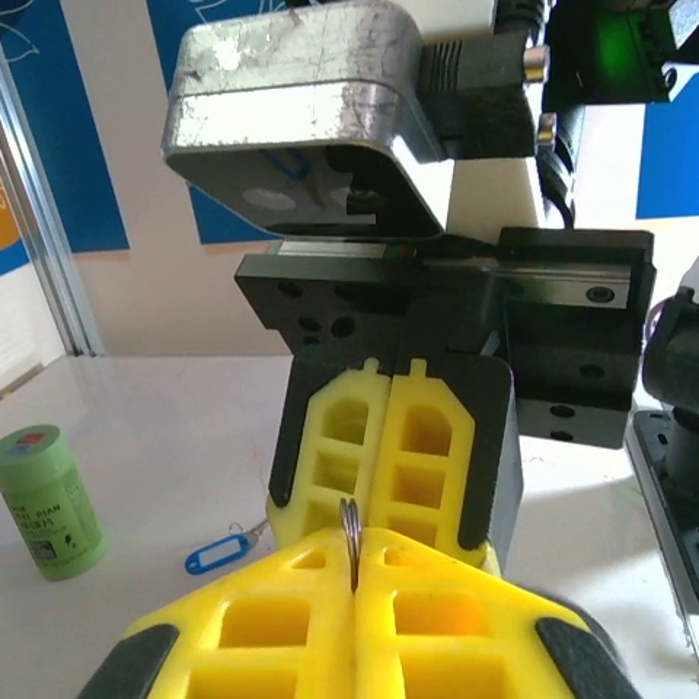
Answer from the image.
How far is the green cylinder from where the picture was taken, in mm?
381 millimeters

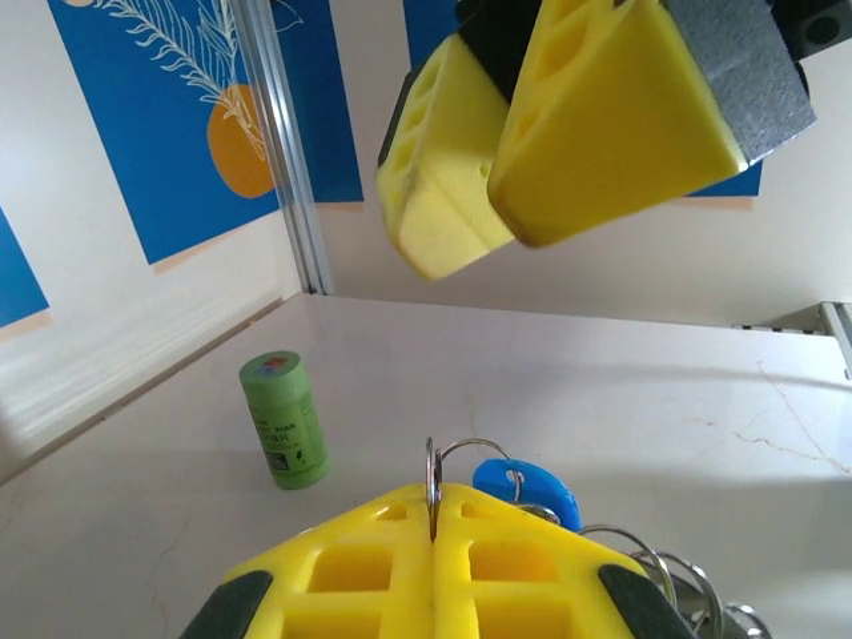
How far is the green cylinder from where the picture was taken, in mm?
395 millimeters

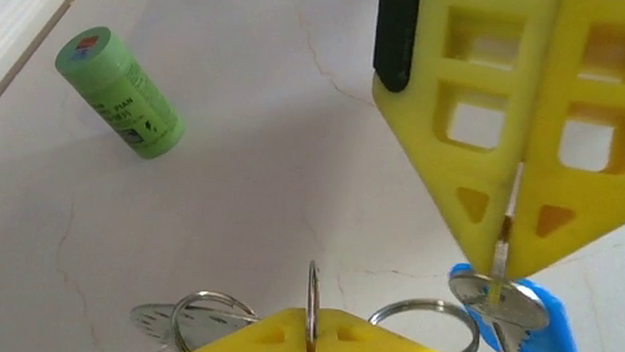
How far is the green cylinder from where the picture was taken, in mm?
363 millimeters

